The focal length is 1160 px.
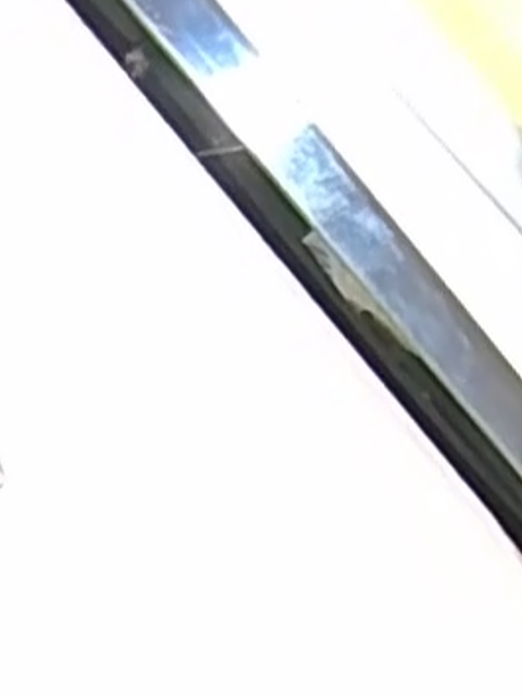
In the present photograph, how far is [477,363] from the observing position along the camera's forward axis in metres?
0.243

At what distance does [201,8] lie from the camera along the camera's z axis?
0.863 feet

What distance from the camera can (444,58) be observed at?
0.269 meters

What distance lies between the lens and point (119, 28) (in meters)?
0.284

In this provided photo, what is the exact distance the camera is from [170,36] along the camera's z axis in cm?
26.1

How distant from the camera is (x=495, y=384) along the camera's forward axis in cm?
24.3

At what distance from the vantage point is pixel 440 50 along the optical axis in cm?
26.8

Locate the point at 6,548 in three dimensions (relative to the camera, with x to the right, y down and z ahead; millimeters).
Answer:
(-52, 41, 233)

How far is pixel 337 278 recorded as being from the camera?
271 millimetres

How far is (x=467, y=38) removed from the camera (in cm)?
27.1
